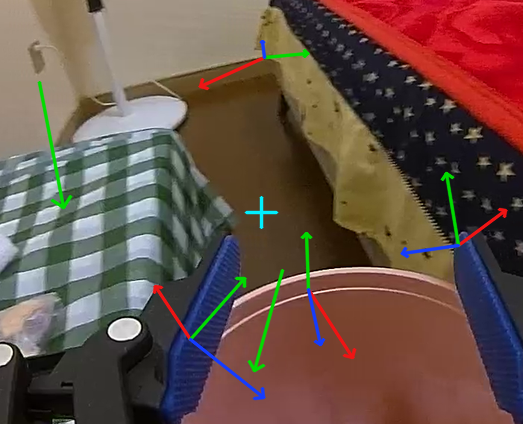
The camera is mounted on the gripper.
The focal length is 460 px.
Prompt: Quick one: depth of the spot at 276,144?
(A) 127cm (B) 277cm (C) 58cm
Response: A

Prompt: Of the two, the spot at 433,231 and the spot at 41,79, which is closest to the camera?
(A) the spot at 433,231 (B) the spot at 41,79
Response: A

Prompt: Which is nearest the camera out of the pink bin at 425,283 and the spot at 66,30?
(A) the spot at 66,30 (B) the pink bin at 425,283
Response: B

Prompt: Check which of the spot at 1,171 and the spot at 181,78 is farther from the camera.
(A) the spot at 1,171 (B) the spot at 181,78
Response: B

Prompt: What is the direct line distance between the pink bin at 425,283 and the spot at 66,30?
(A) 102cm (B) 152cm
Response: B

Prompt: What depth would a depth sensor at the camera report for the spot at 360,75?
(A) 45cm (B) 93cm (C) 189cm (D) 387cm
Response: A

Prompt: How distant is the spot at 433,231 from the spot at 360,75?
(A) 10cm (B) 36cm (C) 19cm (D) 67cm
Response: C

